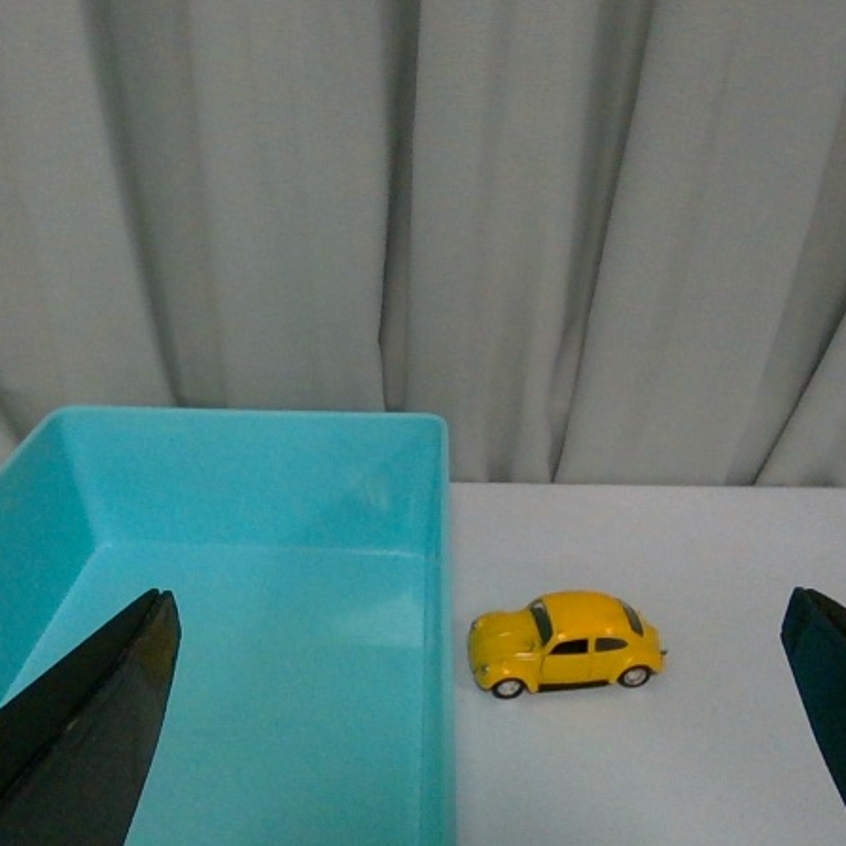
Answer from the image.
Along whichever side is longest, how long is the toy located at [580, 638]?
A. 4.8 cm B. 10.1 cm C. 43.9 cm D. 21.0 cm
Answer: B
Say how far the toy located at [580, 638] is from the turquoise bin located at [294, 528].
A. 19.8 cm B. 9.0 cm
Answer: A
Quick one: is the toy located at [580, 638] under 10 cm wide?
A. Yes B. No
Answer: A
quick check: the turquoise bin or the toy located at [580, 638] closer to cam?
A. the toy B. the turquoise bin
Answer: A
